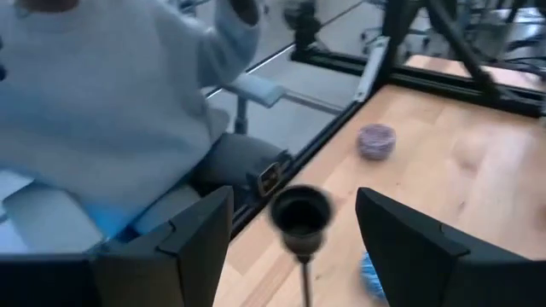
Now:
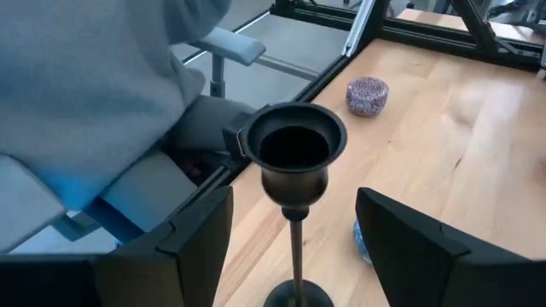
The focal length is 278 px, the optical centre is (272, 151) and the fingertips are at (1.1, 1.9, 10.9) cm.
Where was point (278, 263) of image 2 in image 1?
[291, 297]
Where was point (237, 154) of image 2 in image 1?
[257, 194]
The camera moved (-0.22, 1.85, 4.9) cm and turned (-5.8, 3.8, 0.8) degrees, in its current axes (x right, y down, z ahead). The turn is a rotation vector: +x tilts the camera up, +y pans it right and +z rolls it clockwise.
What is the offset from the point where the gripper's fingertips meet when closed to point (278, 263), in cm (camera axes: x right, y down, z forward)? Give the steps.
Same point in image 1: (291, 297)
Lens distortion: small
Corrected for the turn = (291, 297) rotated by (5.8, -3.8, -0.8) degrees = (274, 262)
Disparity in x = 274 − 278 = -4 px, too small to triangulate
Depth by eye ≈ 28.7 cm
Right of the camera = (x − centre x) × depth / focal length = (278 − 272) × 28.7 / 278 = 0.6 cm
Down from the camera = (y − centre y) × depth / focal length = (263 − 151) × 28.7 / 278 = 11.6 cm
Offset = (right, down, depth) − fingertips = (0.6, 11.6, 28.7) − (1.1, 1.9, 10.9) = (-0.5, 9.7, 17.8) cm
Between the fingers? no
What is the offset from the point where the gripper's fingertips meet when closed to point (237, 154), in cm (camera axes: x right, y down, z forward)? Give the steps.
Same point in image 1: (257, 194)
Lens distortion: small
Corrected for the turn = (257, 194) rotated by (5.8, -3.8, -0.8) degrees = (239, 166)
Disparity in y = 166 − 154 = 12 px
Pixels from centre = 166 − 151 = 15 px
Depth = (focal length × move down − pixels from centre × move ahead) / disparity = (278 × 1.85 − 15 × 4.9) / 12 = (514.3 − 73.5) / 12 = 440.8 / 12 = 36.7 cm
Right of the camera = (x − centre x) × depth / focal length = (237 − 272) × 36.7 / 278 = -4.6 cm
Down from the camera = (y − centre y) × depth / focal length = (154 − 151) × 36.7 / 278 = 0.4 cm
Offset = (right, down, depth) − fingertips = (-4.6, 0.4, 36.7) − (1.1, 1.9, 10.9) = (-5.7, -1.5, 25.8) cm
Between the fingers? no
